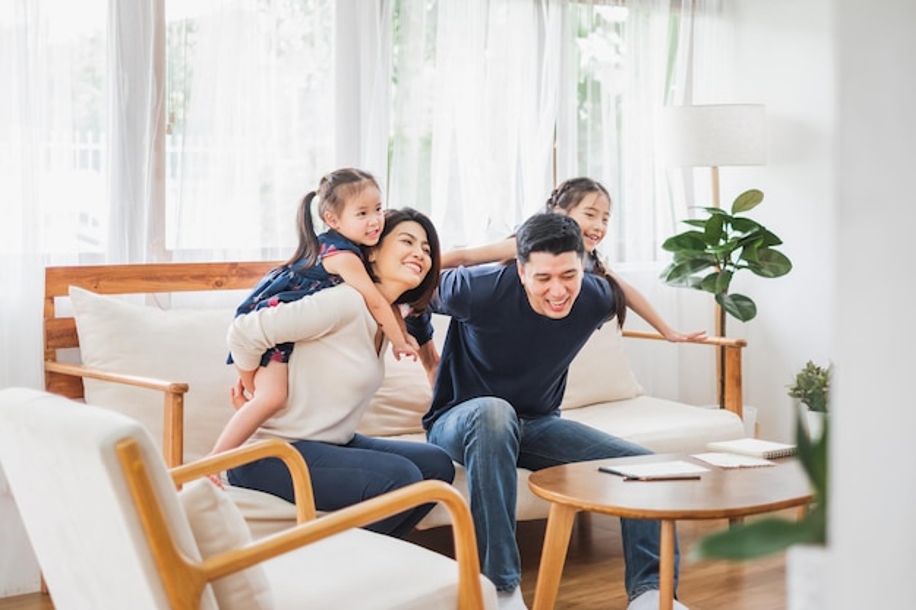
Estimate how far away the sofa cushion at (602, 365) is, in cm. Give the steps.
Opposite edges: (561, 407), (636, 379)
Real size ≈ 27.3 cm
Size in the image = √((636 - 561)² + (407 - 379)²) = 80 px
Focal length ≈ 1220 px
Distance from the camera = focal length · real size / size in the image = 1220 · 27.3 / 80 = 416.3 cm
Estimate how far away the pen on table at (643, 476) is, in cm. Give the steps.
Opposite edges: (599, 471), (700, 478)
Real size ≈ 22.4 cm
Size in the image = √((700 - 599)² + (478 - 471)²) = 101 px
Distance from the camera = focal length · real size / size in the image = 1220 · 22.4 / 101 = 270.6 cm
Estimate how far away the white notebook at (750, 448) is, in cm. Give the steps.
Opposite edges: (709, 442), (793, 455)
Real size ≈ 21.2 cm
Size in the image = √((793 - 709)² + (455 - 442)²) = 85 px
Distance from the camera = focal length · real size / size in the image = 1220 · 21.2 / 85 = 304.3 cm
